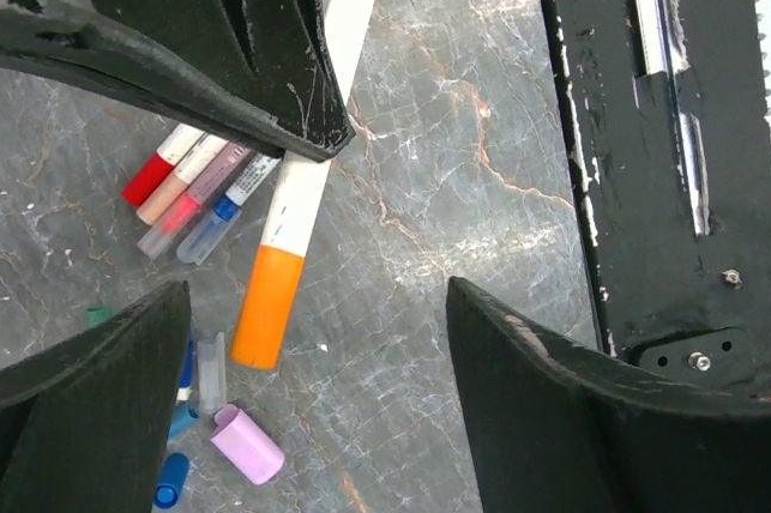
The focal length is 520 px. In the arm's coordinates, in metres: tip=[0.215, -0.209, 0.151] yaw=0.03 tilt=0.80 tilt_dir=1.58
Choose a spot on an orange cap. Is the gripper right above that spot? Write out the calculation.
Orange cap: pixel (278, 266)
Spot straight below the gripper: (314, 239)
Offset right in the picture ~ -0.010 m
Offset up in the picture ~ 0.010 m (measured in the arm's xy plane; from this camera angle, the point appears below the landing spot)
Picture right, in the arm's axes = (cos(yaw), sin(yaw)) = (cos(0.03), sin(0.03)) = (1.000, 0.030)
Picture up, in the arm's axes = (-sin(yaw), cos(yaw)) = (-0.030, 1.000)
Move = offset right * picture right + offset up * picture up = -0.010 * (1.000, 0.030) + 0.010 * (-0.030, 1.000) = (-0.010, 0.010) m
Target = tip + move = (0.215, -0.209) + (-0.010, 0.010) = (0.205, -0.199) m
Length of the move = sqrt((-0.010)**2 + 0.010**2) = 0.014 m
Lined up (within 0.02 m)? 0.014 < 0.02, so yes
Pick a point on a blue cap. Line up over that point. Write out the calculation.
Blue cap: pixel (175, 464)
Spot straight below the gripper: (314, 239)
Offset right in the picture ~ -0.080 m
Offset up in the picture ~ -0.125 m
Picture right, in the arm's axes = (cos(yaw), sin(yaw)) = (cos(0.03), sin(0.03)) = (1.000, 0.030)
Picture up, in the arm's axes = (-sin(yaw), cos(yaw)) = (-0.030, 1.000)
Move = offset right * picture right + offset up * picture up = -0.080 * (1.000, 0.030) + (-0.125) * (-0.030, 1.000) = (-0.076, -0.127) m
Target = tip + move = (0.215, -0.209) + (-0.076, -0.127) = (0.139, -0.336) m
Length of the move = sqrt((-0.076)**2 + (-0.127)**2) = 0.148 m
Already lined up (within 0.02 m)? 0.148 >= 0.02, so no
